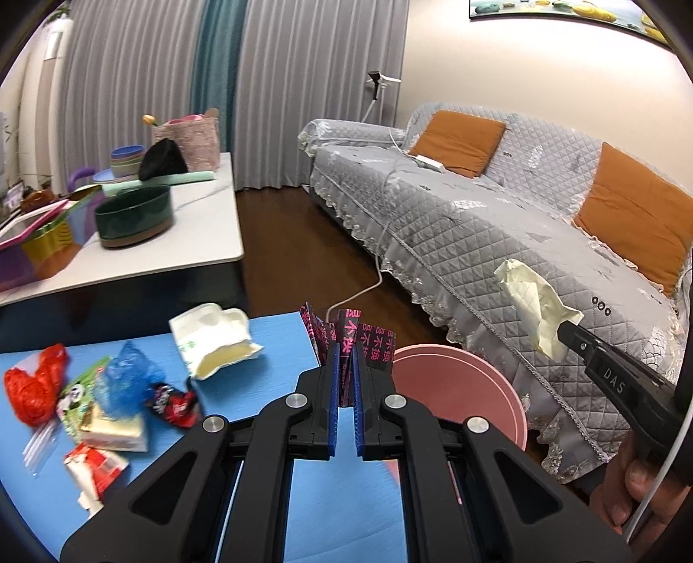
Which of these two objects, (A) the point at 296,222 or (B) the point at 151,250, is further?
(A) the point at 296,222

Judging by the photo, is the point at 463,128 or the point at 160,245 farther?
the point at 463,128

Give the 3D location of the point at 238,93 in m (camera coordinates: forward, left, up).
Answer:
(1.458, 0.789, 1.367)

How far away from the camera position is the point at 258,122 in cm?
168.3

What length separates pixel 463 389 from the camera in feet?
1.286

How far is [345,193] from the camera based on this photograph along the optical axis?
1.175 m

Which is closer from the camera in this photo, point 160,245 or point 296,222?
point 160,245

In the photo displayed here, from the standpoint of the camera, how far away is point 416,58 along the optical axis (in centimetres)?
157.4

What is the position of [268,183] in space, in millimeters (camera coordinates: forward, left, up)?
(2008, 641, 808)

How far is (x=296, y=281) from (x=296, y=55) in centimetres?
179.6

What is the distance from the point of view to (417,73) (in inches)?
63.48

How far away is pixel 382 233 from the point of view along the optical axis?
94.3cm

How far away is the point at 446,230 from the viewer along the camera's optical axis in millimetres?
665

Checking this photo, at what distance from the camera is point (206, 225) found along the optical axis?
363 millimetres

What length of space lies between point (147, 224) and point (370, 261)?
97.0 cm

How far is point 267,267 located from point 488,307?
83.3 centimetres

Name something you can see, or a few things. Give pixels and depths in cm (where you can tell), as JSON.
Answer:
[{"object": "open white packet", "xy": [212, 342]}, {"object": "pink bin", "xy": [476, 380], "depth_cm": 37.3}, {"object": "red bag", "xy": [32, 384]}, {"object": "panda-print wrapper", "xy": [79, 398]}, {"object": "red-and-white carton", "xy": [92, 470]}, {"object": "blue plastic scrap", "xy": [126, 376], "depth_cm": 15.9}]

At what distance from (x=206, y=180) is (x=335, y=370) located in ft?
2.319
